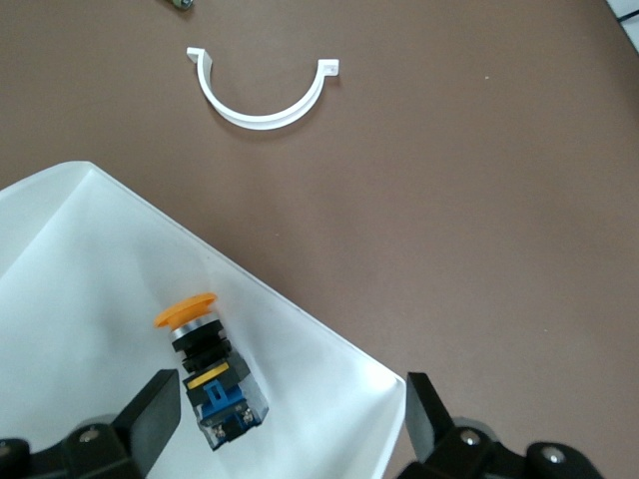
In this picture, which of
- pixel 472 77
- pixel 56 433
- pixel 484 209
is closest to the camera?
pixel 56 433

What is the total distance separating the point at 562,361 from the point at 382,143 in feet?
1.099

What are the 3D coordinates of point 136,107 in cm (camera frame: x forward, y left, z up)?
(50.8, 24.6, 17.7)

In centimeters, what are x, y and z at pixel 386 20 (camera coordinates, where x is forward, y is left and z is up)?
(52.1, -8.8, 30.0)

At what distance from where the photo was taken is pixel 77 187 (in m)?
0.264

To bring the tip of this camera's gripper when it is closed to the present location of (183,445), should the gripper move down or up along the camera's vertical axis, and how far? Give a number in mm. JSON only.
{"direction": "down", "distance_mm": 70}

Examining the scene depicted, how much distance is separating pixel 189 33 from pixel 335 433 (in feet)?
1.740

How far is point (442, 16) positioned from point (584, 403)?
0.515 m

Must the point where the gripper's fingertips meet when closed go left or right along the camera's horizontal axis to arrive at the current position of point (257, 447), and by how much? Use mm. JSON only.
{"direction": "left", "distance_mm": 30}

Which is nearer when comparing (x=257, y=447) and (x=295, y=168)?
(x=257, y=447)

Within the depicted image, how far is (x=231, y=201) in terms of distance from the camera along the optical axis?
484mm

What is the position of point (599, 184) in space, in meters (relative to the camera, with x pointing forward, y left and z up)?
(0.476, -0.346, 0.071)

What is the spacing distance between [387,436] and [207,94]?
0.448 m

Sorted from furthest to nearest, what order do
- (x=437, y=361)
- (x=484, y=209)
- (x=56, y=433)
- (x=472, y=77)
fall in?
(x=472, y=77) > (x=484, y=209) > (x=437, y=361) > (x=56, y=433)

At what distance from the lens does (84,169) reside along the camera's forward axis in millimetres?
264

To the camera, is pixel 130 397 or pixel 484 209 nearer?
pixel 130 397

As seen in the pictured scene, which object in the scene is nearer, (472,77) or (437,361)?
(437,361)

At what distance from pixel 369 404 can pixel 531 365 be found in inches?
11.67

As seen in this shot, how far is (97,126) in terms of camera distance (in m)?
0.505

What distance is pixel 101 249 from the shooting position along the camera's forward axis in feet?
0.851

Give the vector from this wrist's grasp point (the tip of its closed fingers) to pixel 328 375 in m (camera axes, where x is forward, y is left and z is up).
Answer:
(0.081, -0.015, -0.026)

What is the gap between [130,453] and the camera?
0.369 feet

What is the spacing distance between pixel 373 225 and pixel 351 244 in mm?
37

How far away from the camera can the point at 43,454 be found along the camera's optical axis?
0.104 metres

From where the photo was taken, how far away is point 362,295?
1.507 feet

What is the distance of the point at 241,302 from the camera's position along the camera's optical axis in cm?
25.9

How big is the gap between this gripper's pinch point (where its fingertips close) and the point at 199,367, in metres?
0.073
